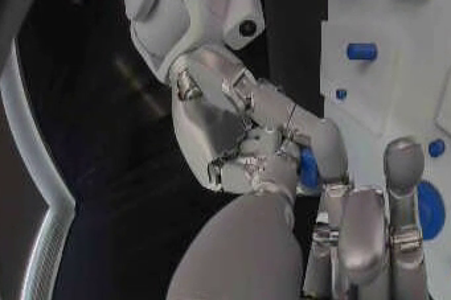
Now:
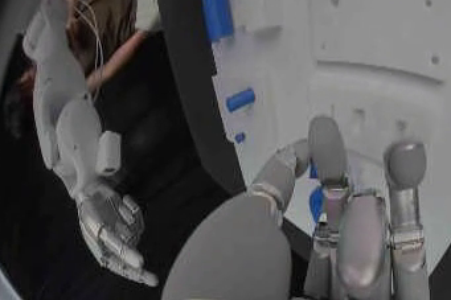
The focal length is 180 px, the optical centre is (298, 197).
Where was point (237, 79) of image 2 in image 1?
[356, 31]
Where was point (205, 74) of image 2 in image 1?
[312, 15]
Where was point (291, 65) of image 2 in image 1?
[432, 40]
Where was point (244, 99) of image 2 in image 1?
[368, 52]
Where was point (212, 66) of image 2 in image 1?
[323, 10]
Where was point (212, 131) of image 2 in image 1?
[300, 78]
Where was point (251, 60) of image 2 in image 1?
[381, 16]
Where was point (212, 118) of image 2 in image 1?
[305, 64]
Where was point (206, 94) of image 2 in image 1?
[306, 38]
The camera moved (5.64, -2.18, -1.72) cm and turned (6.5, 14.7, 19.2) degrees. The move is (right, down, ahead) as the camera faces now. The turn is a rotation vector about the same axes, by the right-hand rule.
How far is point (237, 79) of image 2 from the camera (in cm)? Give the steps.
In image 1: (356, 31)
Lens distortion: too large to triangulate
Depth by eye ~ 22.4 cm
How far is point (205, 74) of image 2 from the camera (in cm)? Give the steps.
In image 1: (312, 15)
Lens distortion: too large to triangulate
Depth by eye ~ 31.9 cm
